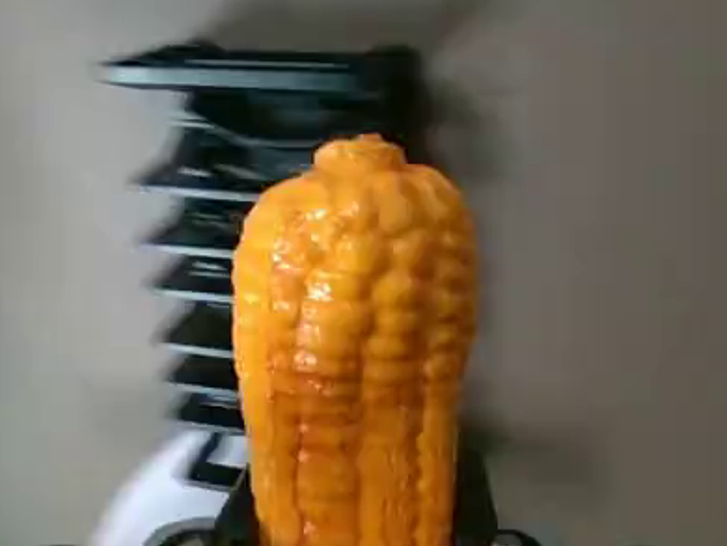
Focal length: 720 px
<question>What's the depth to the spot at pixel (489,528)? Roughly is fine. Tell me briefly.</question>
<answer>The camera is separated from the spot at pixel (489,528) by 12 centimetres.</answer>
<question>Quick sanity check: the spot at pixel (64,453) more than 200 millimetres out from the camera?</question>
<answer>yes</answer>
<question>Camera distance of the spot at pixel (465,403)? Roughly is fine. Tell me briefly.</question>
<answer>The distance between the lens and the spot at pixel (465,403) is 42 centimetres.</answer>
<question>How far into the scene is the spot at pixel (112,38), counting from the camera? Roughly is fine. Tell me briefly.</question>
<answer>The depth of the spot at pixel (112,38) is 39 centimetres.</answer>
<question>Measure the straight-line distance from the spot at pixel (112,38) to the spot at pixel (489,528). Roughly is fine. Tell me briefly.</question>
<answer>The distance from the spot at pixel (112,38) to the spot at pixel (489,528) is 35 centimetres.</answer>
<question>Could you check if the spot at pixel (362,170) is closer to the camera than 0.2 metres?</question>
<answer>yes</answer>
